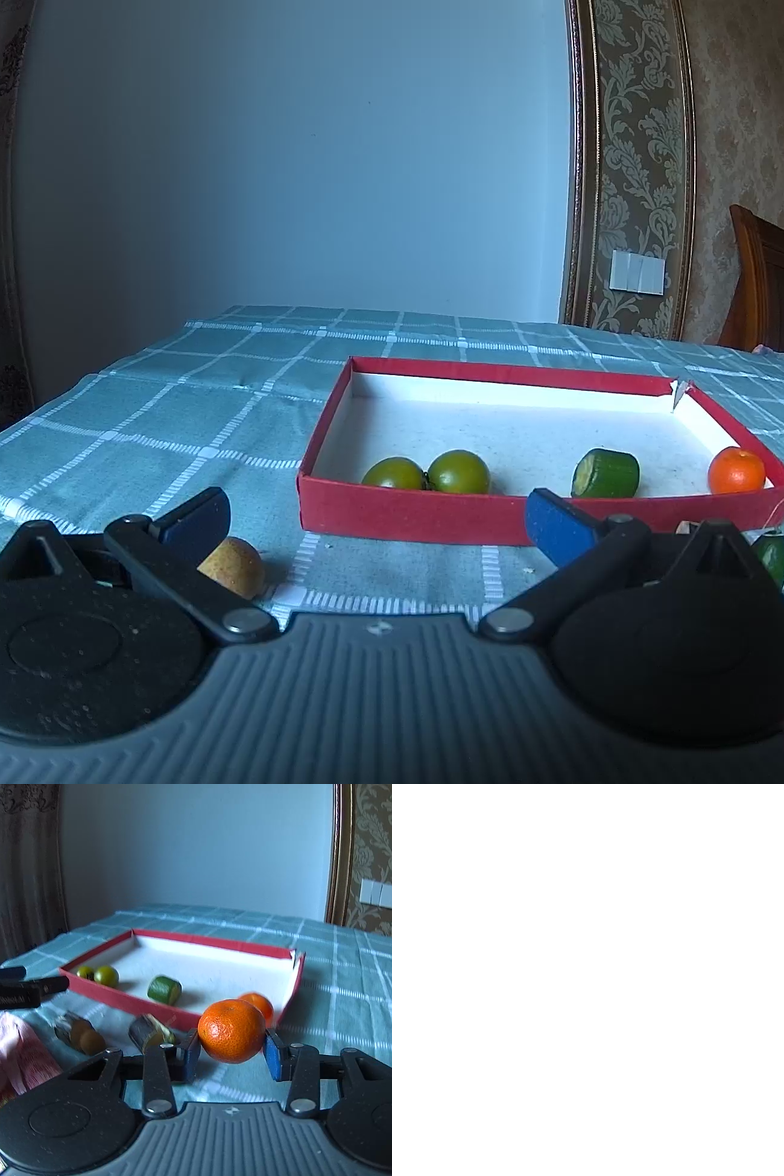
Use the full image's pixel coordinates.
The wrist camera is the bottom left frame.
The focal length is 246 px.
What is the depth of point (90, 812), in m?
0.808
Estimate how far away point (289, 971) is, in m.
0.374
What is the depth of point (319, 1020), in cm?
27.2
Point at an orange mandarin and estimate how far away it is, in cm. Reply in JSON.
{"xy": [231, 1031], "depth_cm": 11.9}
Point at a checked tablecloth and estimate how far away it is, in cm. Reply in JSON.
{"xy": [382, 993], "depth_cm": 33.1}
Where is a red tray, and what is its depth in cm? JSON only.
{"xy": [182, 1016], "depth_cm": 23.4}
